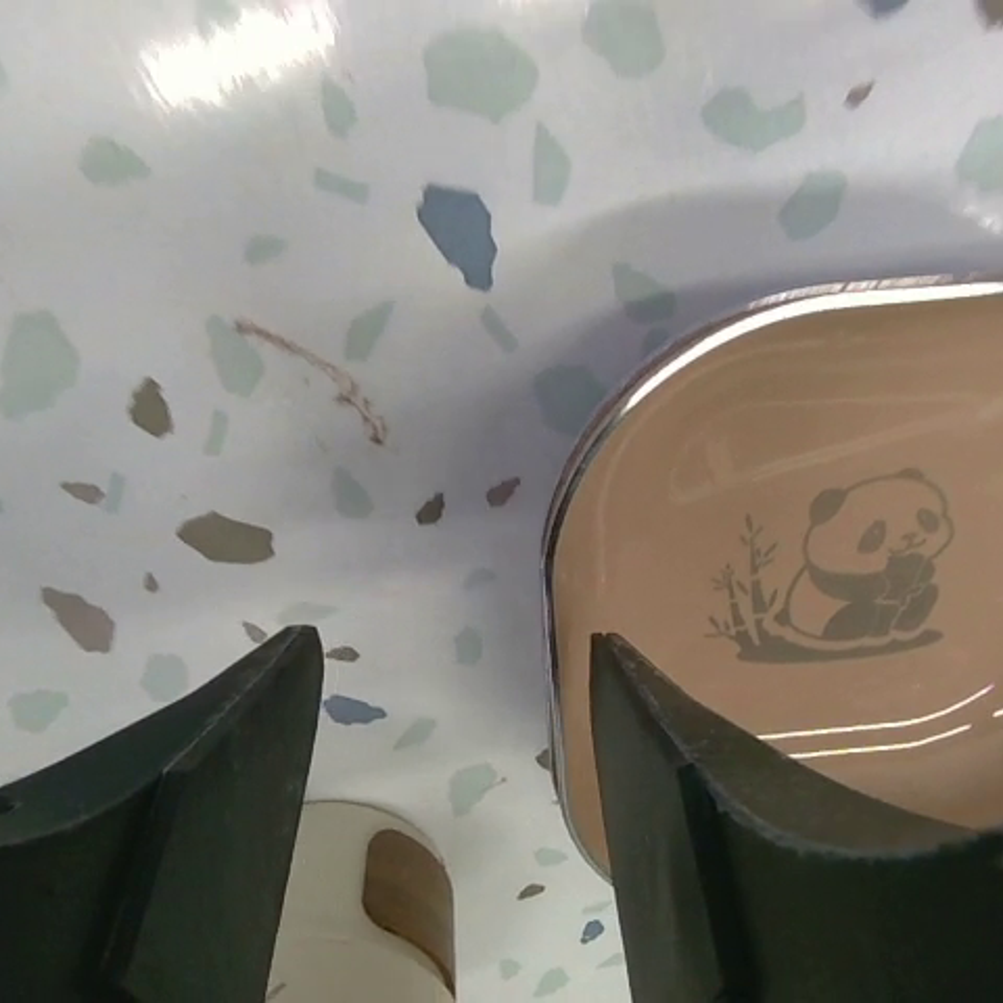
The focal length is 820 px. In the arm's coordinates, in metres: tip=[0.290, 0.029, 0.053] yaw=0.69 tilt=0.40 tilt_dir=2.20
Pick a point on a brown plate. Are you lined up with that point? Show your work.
Brown plate: pixel (864, 510)
Where the gripper would land: (455, 534)
Offset right in the picture ≈ 0.092 m
Offset up in the picture ≈ 0.007 m
Picture right, in the arm's axes = (cos(yaw), sin(yaw)) = (cos(0.69), sin(0.69)) = (0.771, 0.637)
Picture up, in the arm's axes = (-sin(yaw), cos(yaw)) = (-0.637, 0.771)
Move = offset right × picture right + offset up × picture up = 0.092 × (0.771, 0.637) + 0.007 × (-0.637, 0.771) = (0.066, 0.064) m
Goal = tip + move = (0.290, 0.029) + (0.066, 0.064) = (0.356, 0.093) m
Distance to move = √(0.066² + 0.064²) = 0.092 m
Lined up (within 0.02 m)? 0.092 ≥ 0.02, so no
